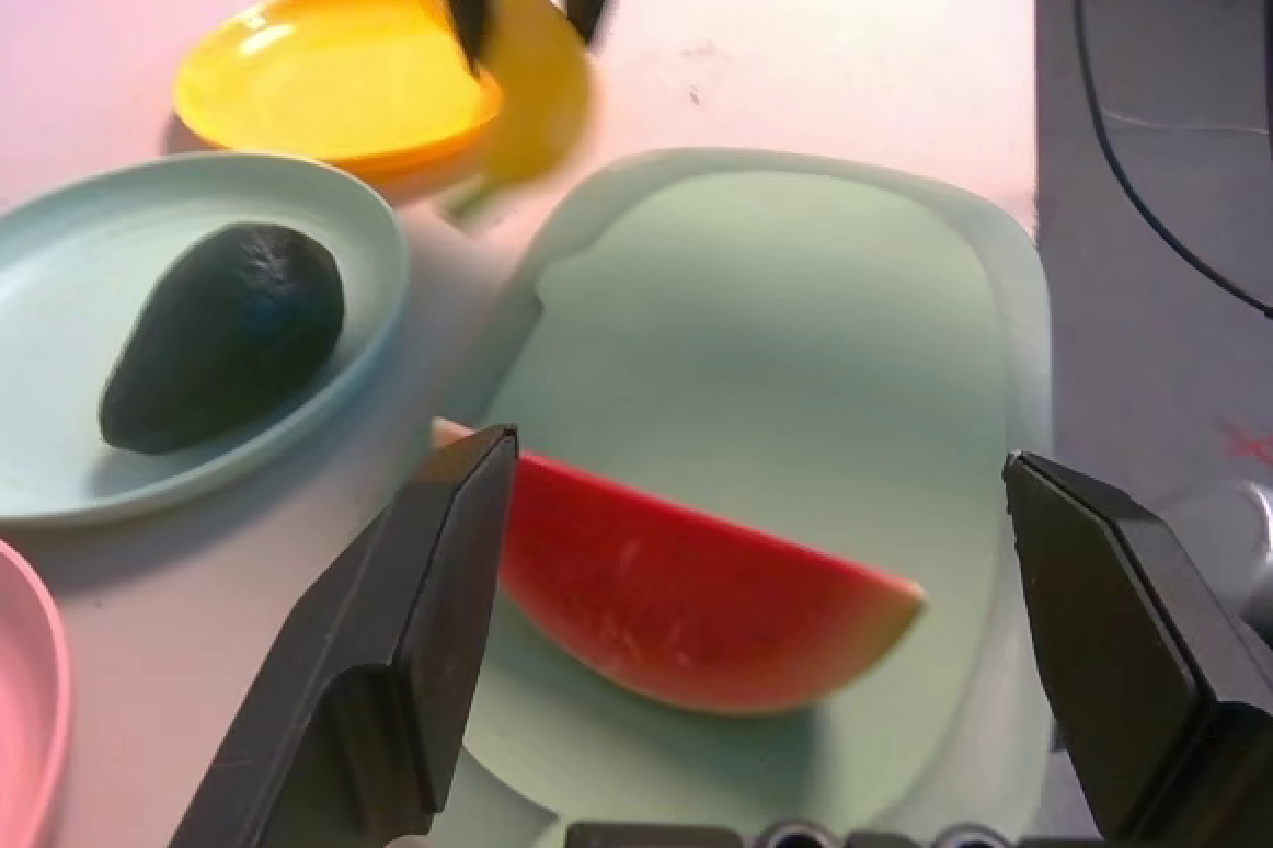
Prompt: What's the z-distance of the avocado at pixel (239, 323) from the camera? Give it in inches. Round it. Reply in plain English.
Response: The avocado at pixel (239, 323) sits 11 in from the camera.

